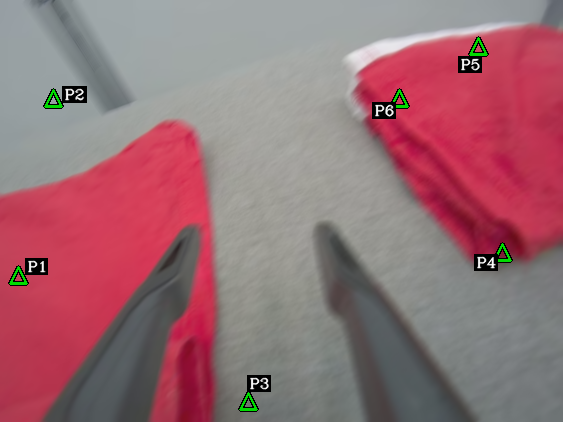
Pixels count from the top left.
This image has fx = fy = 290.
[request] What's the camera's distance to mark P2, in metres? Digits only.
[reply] 0.564
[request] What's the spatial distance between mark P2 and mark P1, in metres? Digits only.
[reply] 0.594
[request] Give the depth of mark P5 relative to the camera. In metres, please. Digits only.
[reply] 0.180
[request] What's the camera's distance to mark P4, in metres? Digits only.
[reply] 0.130
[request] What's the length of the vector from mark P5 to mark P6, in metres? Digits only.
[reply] 0.056
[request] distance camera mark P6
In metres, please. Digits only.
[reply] 0.180
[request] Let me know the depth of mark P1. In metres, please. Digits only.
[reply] 0.159
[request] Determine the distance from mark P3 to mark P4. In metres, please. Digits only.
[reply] 0.122
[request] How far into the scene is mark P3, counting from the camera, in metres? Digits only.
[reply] 0.114
